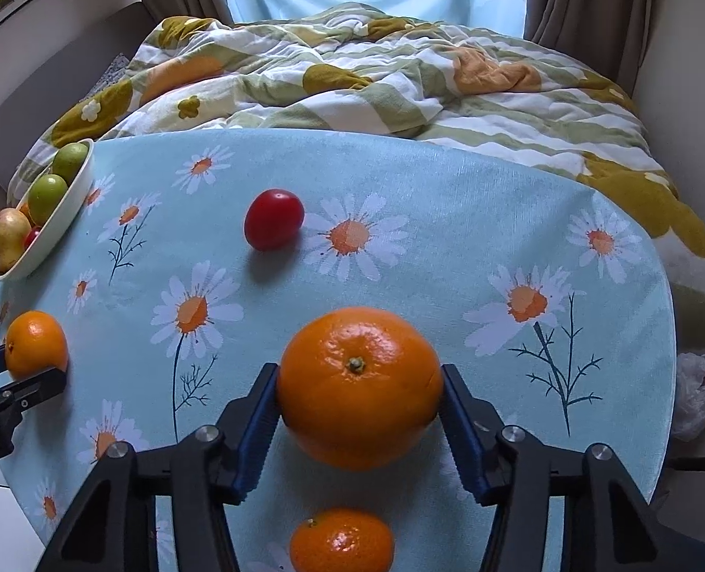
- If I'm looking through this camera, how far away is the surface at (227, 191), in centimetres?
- 20.5 centimetres
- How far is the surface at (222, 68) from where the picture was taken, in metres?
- 0.693 metres
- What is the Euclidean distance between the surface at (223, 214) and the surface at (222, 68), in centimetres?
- 80.8 centimetres
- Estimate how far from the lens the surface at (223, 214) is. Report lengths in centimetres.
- 19.4 centimetres
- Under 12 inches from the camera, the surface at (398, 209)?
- yes
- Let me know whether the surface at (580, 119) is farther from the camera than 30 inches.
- no
